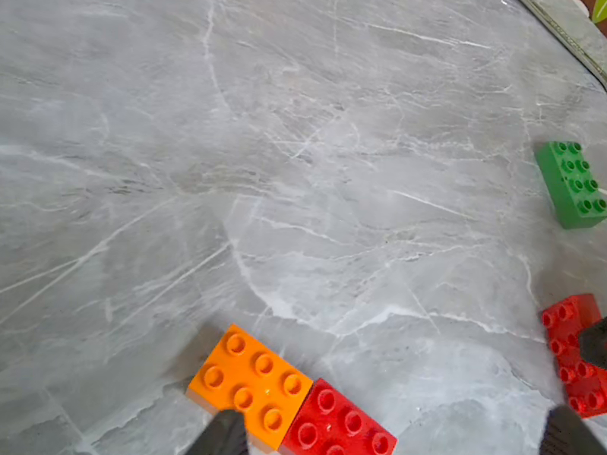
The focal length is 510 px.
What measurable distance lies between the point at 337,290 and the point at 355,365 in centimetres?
4.0

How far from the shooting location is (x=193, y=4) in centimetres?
36.3

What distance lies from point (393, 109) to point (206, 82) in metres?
0.134

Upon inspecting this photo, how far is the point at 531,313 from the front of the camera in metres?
0.334

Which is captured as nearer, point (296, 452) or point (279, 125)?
point (296, 452)

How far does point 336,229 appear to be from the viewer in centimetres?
32.2

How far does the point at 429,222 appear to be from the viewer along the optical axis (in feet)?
1.121

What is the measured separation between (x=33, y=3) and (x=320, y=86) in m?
0.181

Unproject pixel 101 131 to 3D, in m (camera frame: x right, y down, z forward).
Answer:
(-0.110, -0.053, 0.309)

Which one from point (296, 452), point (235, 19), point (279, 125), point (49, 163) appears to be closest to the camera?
point (296, 452)

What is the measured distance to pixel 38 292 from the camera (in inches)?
10.64

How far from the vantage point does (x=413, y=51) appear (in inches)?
15.95

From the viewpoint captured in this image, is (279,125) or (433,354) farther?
(279,125)

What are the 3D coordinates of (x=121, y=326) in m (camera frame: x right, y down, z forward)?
(-0.083, 0.041, 0.274)

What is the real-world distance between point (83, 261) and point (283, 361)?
4.29 inches

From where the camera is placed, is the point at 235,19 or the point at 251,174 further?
the point at 235,19

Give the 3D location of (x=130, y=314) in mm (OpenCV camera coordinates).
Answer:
(-80, 37, 276)

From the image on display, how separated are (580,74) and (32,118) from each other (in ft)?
1.488

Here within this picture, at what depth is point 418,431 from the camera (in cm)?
28.8

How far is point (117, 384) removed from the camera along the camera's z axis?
0.264 meters

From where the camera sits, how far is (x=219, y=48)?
35.3 centimetres

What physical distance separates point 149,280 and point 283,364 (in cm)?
8.0

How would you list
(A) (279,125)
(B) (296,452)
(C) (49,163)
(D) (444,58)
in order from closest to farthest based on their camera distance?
(B) (296,452)
(C) (49,163)
(A) (279,125)
(D) (444,58)
